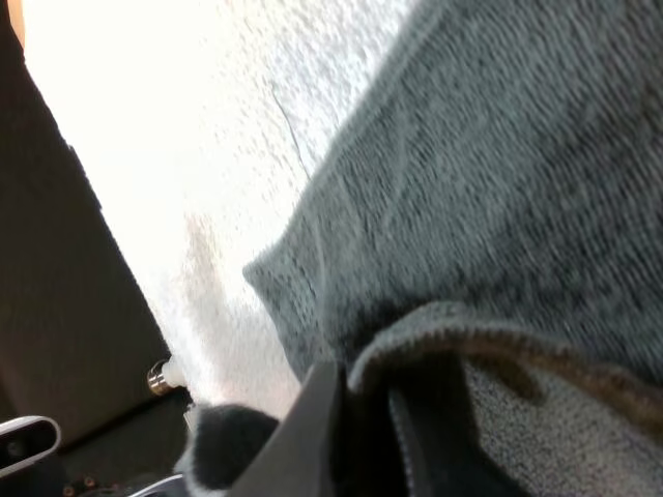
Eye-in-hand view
Prompt: Is it the spot at pixel (108, 173) or the spot at pixel (470, 105) that's farther from the camera?
Response: The spot at pixel (108, 173), I'd say.

Prompt: Say the depth of the spot at pixel (622, 392). Answer in meters. Round it.
Response: The depth is 0.15 m.

Prompt: Taking depth into account, what's the distance between the spot at pixel (622, 392) and the spot at pixel (108, 173)? Answer in meters. Round it.
Response: Just about 0.44 m.

Prompt: Which is the closer of the two, the spot at pixel (182, 138) or the spot at pixel (464, 473)?
Response: The spot at pixel (464, 473) is closer.

Prompt: Which of these two is further from the camera: the spot at pixel (425, 170), the spot at pixel (620, 242)?
Response: It's the spot at pixel (425, 170).

Prompt: How far from the spot at pixel (464, 473) is the spot at pixel (620, 242)? Answer in meters. Round it.
Response: Estimated: 0.09 m.

Prompt: How far are the spot at pixel (182, 138) and the spot at pixel (425, 170) from each other? Answer in meters. Round it.
Response: 0.19 m

